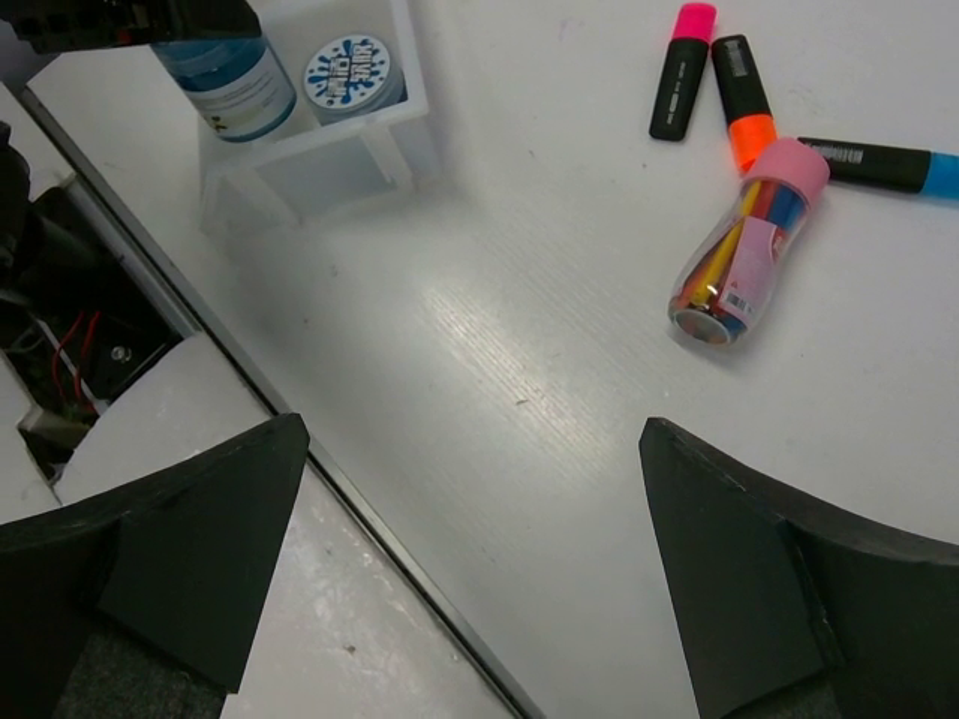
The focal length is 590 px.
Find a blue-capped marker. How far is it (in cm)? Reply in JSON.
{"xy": [926, 173], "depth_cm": 33.7}
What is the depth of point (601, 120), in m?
0.407
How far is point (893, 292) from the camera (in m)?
0.333
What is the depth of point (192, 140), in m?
0.477
